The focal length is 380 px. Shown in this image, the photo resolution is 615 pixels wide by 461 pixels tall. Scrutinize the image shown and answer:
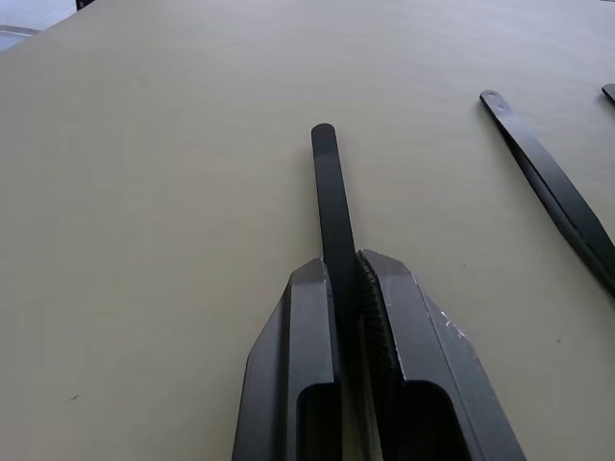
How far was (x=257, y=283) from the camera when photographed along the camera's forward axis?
9.6cm

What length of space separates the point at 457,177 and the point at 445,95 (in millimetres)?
48

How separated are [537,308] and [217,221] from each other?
88mm

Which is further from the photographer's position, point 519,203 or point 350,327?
point 519,203

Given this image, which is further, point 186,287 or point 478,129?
point 478,129

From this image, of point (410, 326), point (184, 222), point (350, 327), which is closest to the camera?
point (410, 326)

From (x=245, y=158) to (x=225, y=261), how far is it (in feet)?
0.135

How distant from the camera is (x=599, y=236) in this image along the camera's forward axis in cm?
10.4

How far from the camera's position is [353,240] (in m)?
0.104

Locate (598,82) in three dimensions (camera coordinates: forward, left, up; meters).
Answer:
(0.158, -0.123, 0.062)

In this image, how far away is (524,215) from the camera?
4.44 inches

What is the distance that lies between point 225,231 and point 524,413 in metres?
0.083

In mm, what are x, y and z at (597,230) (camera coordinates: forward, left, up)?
(105, -81, 0)

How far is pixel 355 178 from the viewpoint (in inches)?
4.78

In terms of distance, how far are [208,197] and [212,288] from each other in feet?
0.107

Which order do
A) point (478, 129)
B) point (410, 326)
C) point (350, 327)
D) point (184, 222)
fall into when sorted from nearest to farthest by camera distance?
point (410, 326), point (350, 327), point (184, 222), point (478, 129)

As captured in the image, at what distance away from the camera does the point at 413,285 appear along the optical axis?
0.243 feet

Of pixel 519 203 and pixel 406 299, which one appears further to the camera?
pixel 519 203

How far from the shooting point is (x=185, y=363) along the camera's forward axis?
8.3 centimetres

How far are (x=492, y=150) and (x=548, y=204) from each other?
0.089 feet

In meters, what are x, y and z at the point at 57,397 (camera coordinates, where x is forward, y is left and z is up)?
(0.079, 0.052, -0.035)

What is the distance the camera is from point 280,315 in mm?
74

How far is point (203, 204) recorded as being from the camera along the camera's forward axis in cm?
11.4
